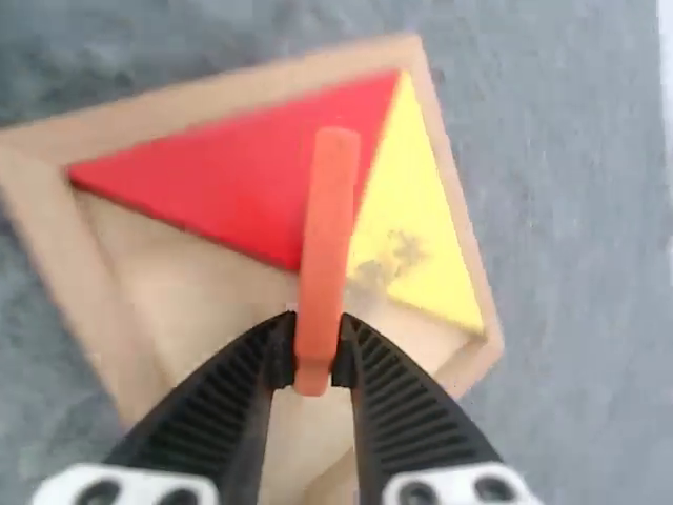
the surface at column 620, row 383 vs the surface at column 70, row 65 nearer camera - the surface at column 70, row 65
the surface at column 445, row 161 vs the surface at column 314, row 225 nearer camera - the surface at column 314, row 225
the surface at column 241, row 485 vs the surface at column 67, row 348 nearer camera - the surface at column 241, row 485
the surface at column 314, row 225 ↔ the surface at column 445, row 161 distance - 0.08 metres
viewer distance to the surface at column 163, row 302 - 0.11 metres
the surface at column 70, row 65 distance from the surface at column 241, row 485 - 0.09 metres
